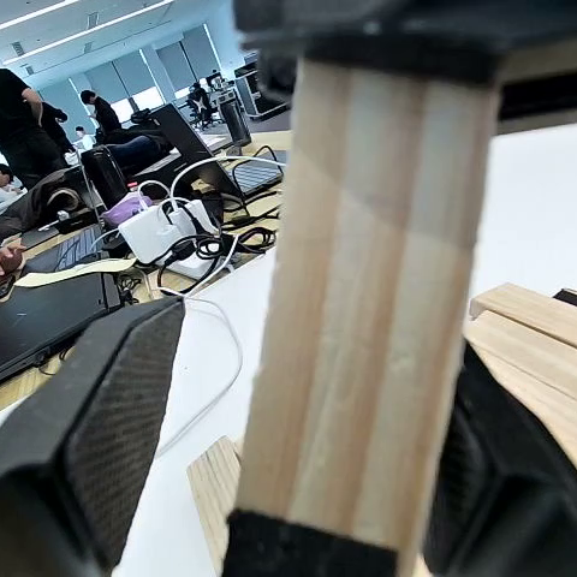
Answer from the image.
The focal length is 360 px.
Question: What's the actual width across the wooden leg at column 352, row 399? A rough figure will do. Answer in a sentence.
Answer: The wooden leg at column 352, row 399 is roughly 3 centimetres across.

